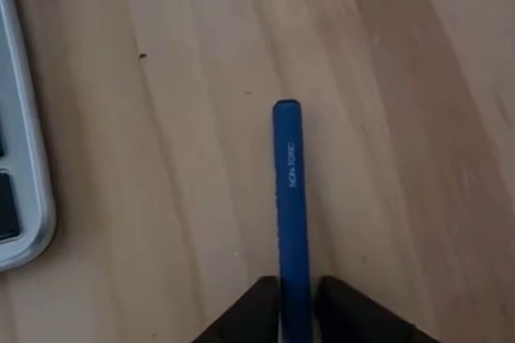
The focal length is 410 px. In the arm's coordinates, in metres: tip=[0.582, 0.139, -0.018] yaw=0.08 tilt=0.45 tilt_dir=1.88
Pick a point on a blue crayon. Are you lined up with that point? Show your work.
Blue crayon: at (290, 225)
Where the gripper would land: (307, 299)
Offset right in the picture ≈ -0.003 m
Offset up in the picture ≈ 0.017 m
Picture right, in the arm's axes = (cos(yaw), sin(yaw)) = (cos(0.08), sin(0.08)) = (0.997, 0.080)
Picture up, in the arm's axes = (-sin(yaw), cos(yaw)) = (-0.080, 0.997)
Move = offset right × picture right + offset up × picture up = -0.003 × (0.997, 0.080) + 0.017 × (-0.080, 0.997) = (-0.004, 0.017) m
Goal = tip + move = (0.582, 0.139) + (-0.004, 0.017) = (0.578, 0.156) m
Length of the move = √((-0.004)² + 0.017²) = 0.017 m
Lined up (within 0.02 m)? 0.017 < 0.02, so yes
